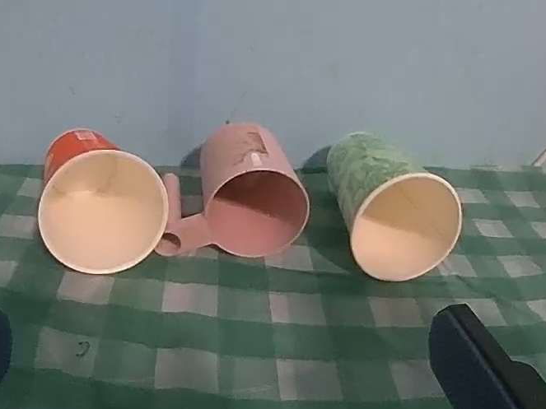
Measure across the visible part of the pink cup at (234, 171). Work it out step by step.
Physical span ~ 10.4 cm
Endpoints: (232, 253), (236, 123)
Span in pixels = sqrt((236 - 232)**2 + (253 - 123)**2) = 130 px
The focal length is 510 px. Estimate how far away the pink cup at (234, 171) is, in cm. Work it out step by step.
Depth = focal length * physical span / span in pixels = 510 * 10.4 / 130 = 40.8 cm
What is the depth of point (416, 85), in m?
0.47
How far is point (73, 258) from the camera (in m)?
0.33
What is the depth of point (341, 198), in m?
0.38
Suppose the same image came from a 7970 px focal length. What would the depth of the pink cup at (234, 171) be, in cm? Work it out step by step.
Depth = focal length * physical span / span in pixels = 7970 * 10.4 / 130 = 637.6 cm
